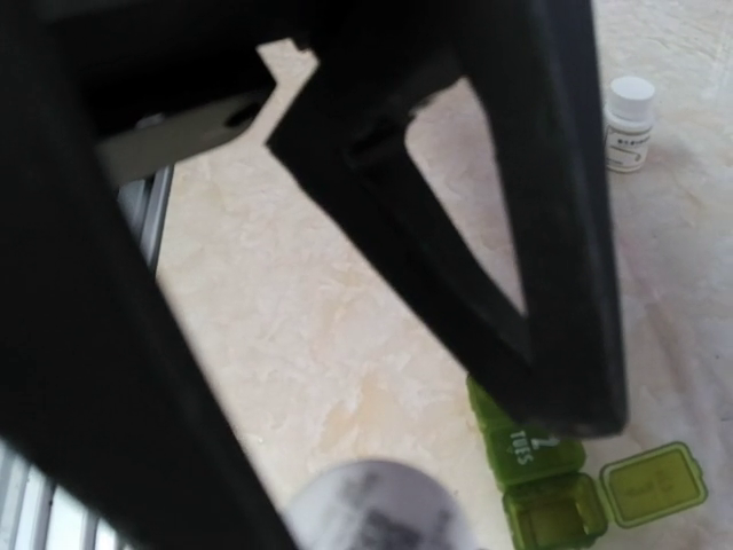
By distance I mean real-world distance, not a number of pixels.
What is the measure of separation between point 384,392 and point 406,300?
0.663ft

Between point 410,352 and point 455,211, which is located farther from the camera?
point 455,211

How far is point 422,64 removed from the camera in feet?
0.25

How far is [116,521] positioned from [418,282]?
0.226 ft

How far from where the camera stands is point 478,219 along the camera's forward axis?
0.37 m

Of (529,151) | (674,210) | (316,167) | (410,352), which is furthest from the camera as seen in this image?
(674,210)

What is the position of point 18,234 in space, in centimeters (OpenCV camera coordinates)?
(-2.0, -0.2, 3.1)

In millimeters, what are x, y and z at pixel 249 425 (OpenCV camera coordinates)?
(-57, 77, 292)

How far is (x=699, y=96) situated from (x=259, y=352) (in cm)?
39.8

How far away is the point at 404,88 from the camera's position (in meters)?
0.08

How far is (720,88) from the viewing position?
0.43 m

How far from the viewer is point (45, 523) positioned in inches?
10.44

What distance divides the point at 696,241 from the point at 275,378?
0.869 feet

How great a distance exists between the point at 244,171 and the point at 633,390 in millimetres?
309

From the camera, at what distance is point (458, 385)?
29.1 cm

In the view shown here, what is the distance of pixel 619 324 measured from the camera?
2.94 inches

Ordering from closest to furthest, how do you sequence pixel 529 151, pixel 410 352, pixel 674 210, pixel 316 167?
1. pixel 529 151
2. pixel 316 167
3. pixel 410 352
4. pixel 674 210

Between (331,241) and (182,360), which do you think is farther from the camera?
(331,241)

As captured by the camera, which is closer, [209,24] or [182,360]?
[182,360]

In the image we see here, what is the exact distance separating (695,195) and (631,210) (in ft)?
0.17

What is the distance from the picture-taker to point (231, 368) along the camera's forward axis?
31.7cm

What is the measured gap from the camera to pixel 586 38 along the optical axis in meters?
0.07

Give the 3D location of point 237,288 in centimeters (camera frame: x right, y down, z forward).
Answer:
(-7.6, 0.8, 35.7)
